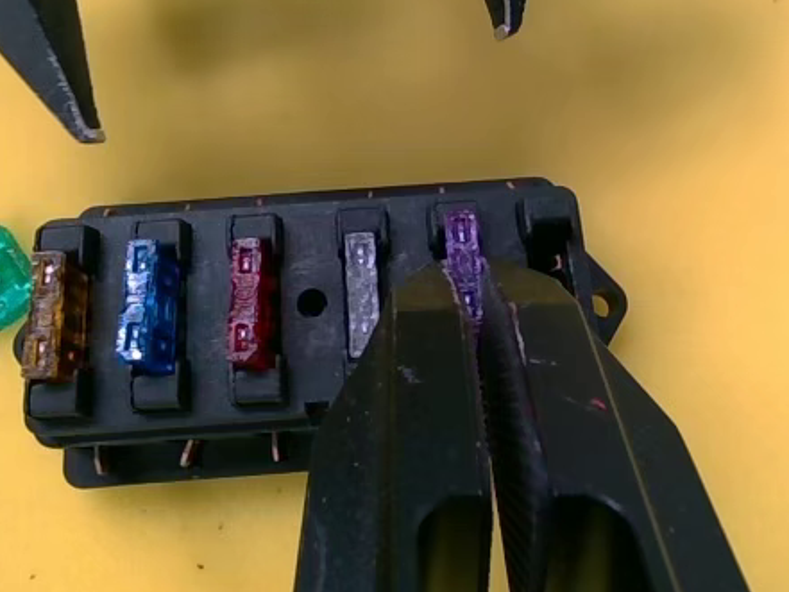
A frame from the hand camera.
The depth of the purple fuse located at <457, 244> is 0.108 m.
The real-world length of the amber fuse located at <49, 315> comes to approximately 0.019 m.
